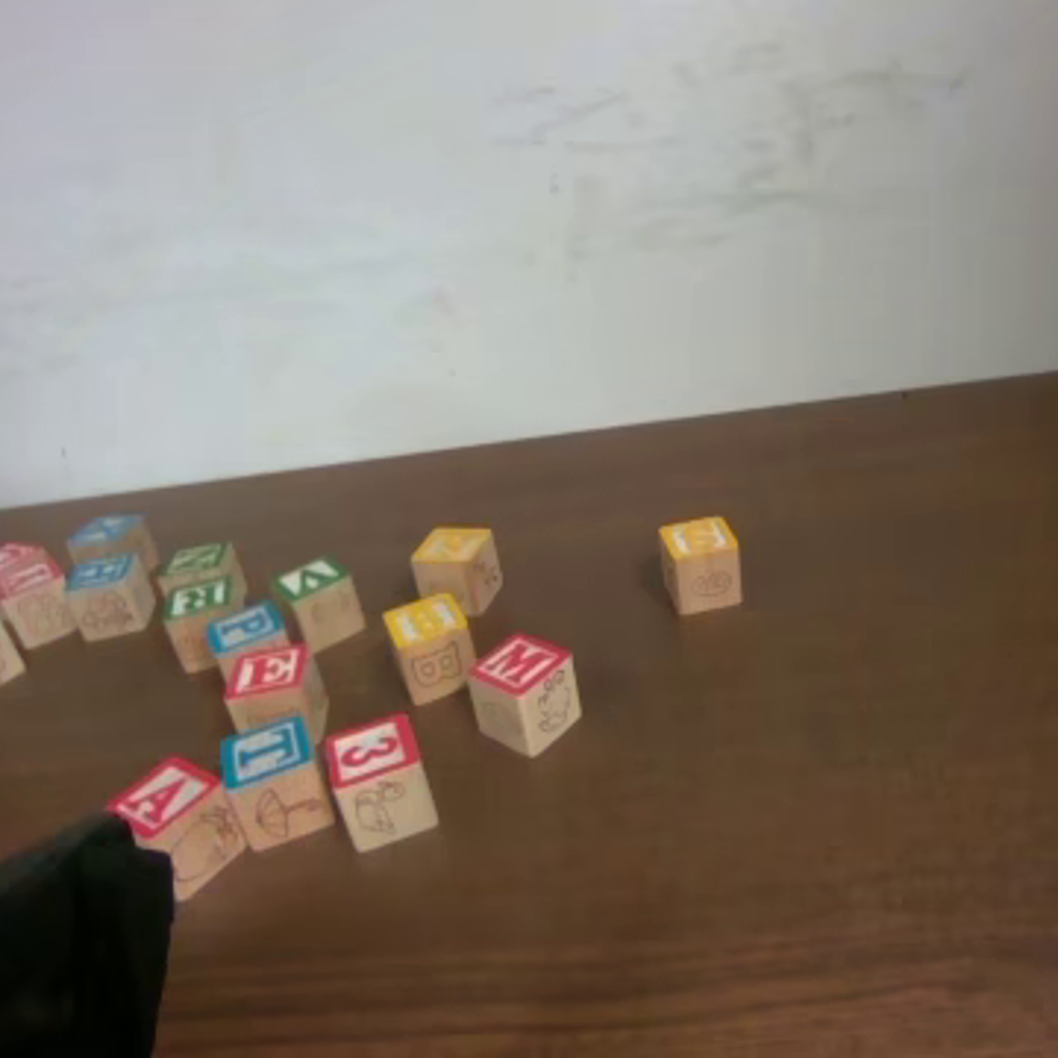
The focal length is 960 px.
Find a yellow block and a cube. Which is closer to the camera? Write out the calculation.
Yellow block: at (427, 618), depth ≈ 40.1 cm
Cube: at (271, 777), depth ≈ 32.6 cm
Comparison: 32.6 < 40.1
Closer: cube
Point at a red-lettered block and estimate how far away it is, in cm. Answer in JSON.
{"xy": [277, 689], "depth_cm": 37.1}
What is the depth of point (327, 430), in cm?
62.4
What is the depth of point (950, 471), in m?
0.52
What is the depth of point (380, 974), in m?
0.29
